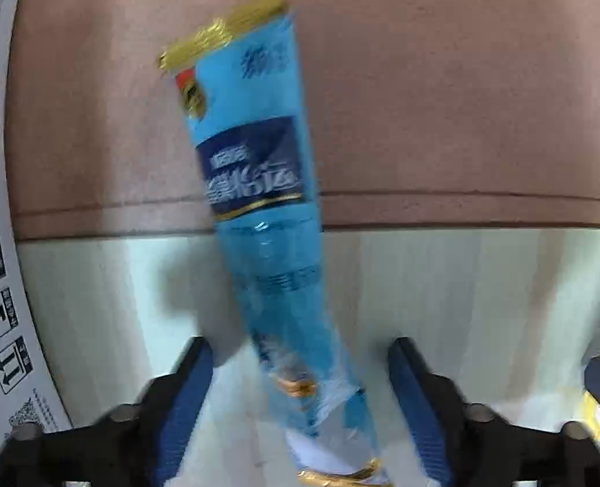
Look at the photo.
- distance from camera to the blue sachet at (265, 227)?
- About 8.5 cm.
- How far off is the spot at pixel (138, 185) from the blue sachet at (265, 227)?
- approx 4.5 cm
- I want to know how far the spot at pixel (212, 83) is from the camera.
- The camera is 7.6 cm from the spot at pixel (212, 83).
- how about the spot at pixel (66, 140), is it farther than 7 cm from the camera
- Yes
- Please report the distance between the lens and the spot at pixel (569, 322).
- Roughly 10.5 cm.
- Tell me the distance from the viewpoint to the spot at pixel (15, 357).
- Close to 10.2 cm.
